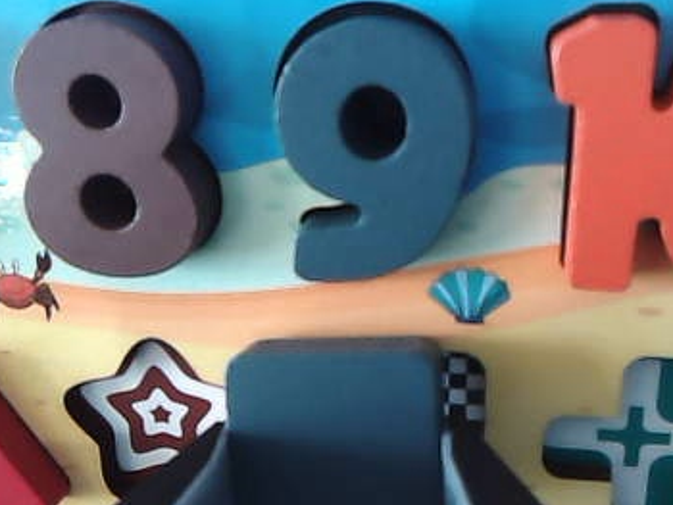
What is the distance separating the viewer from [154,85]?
0.405 feet

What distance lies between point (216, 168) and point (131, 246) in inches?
0.69

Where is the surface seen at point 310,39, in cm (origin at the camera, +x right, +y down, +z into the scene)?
(-0.3, -2.8, 11.7)

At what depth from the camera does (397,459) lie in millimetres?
123

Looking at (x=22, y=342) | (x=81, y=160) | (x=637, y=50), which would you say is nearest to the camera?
(x=637, y=50)

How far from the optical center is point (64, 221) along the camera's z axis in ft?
0.448

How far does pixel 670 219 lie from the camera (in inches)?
4.59

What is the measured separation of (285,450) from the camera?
0.411 ft

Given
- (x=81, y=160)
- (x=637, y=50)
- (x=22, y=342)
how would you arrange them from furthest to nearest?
1. (x=22, y=342)
2. (x=81, y=160)
3. (x=637, y=50)

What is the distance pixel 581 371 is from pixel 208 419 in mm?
69

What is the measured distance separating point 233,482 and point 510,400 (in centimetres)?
4.6

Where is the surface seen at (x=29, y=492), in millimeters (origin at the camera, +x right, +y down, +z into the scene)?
(-56, 44, 162)

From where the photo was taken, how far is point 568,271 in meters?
0.125

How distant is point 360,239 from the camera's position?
12.7 centimetres

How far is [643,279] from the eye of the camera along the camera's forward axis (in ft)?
0.418

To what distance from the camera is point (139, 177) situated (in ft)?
0.425

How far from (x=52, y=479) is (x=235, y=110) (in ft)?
0.269

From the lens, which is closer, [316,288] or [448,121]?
[448,121]

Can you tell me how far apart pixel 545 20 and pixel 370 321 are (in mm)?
51

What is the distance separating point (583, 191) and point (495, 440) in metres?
0.047

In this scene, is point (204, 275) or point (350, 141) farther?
point (204, 275)

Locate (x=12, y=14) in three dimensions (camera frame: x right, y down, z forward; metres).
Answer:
(-0.047, -0.035, 0.134)

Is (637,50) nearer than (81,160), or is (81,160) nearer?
(637,50)
